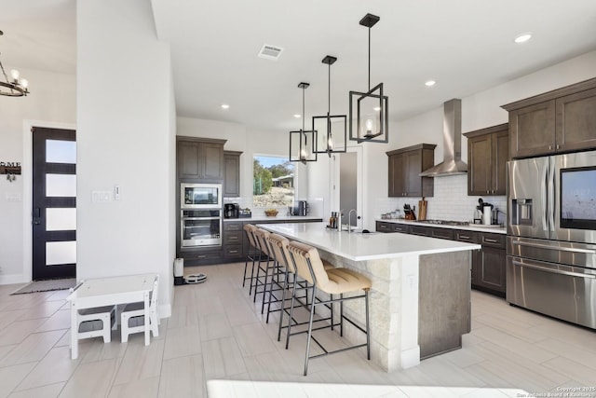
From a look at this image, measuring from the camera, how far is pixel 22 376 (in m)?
2.12

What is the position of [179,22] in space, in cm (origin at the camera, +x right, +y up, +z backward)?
(-115, 170, -277)

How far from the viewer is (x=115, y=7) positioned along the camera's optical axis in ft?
9.68

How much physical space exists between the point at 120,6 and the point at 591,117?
4928mm

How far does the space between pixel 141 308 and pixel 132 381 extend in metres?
0.91

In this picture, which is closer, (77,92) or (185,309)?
(77,92)

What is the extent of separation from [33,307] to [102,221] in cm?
166

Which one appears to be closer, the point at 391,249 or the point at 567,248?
the point at 391,249

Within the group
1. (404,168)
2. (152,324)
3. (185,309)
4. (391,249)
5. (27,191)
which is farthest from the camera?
(404,168)

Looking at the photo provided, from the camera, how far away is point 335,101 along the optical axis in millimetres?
4977

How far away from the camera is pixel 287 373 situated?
216cm

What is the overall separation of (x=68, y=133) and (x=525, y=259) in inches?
264

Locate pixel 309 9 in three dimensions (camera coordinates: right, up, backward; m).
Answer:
(0.10, 1.69, -2.56)

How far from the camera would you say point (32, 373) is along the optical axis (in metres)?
2.15

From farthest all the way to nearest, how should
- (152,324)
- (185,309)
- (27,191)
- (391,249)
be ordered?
1. (27,191)
2. (185,309)
3. (152,324)
4. (391,249)

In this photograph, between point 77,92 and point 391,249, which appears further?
point 77,92

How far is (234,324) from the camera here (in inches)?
118

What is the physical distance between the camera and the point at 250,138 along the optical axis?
688 centimetres

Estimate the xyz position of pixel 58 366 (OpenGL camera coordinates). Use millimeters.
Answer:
(-1871, -1308, -2232)

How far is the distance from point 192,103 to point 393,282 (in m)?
4.63

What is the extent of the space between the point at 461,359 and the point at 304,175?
5637mm

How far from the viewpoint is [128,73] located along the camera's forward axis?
2990mm

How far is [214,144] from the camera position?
5.71 metres
